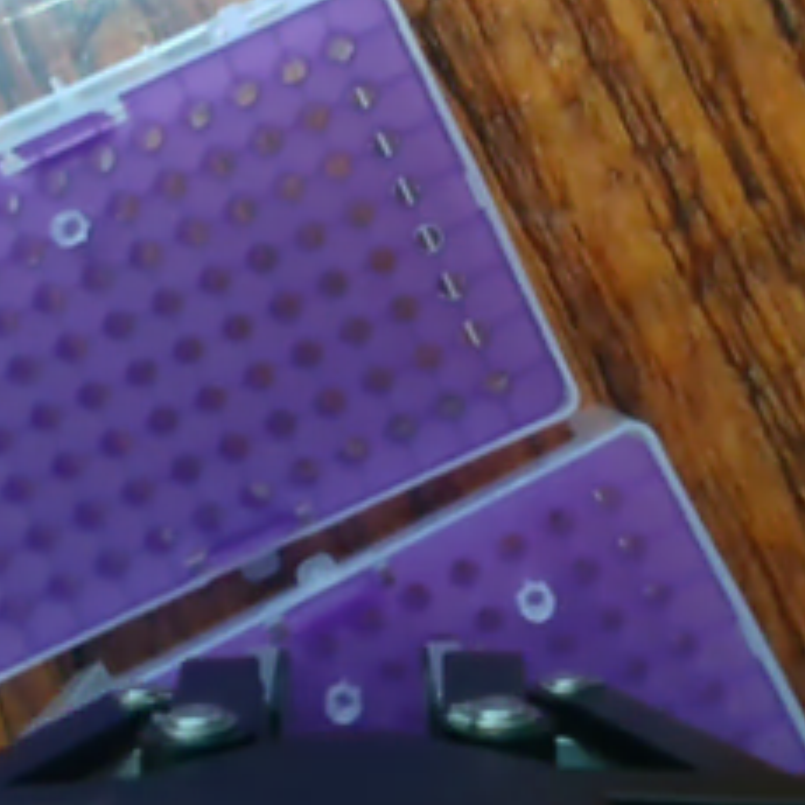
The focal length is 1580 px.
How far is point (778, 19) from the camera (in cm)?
30.9
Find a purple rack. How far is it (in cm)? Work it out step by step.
Location: (176, 330)
Edge pixels: (56, 129), (251, 556)
Size in pixels = √((251 - 56)² + (556 - 129)²) = 469 px
True size ≈ 7.9 cm
Depth = focal length · true size / size in pixels = 1580 · 7.9 / 469 = 26.6 cm
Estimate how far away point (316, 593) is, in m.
0.262
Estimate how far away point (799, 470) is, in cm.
30.7
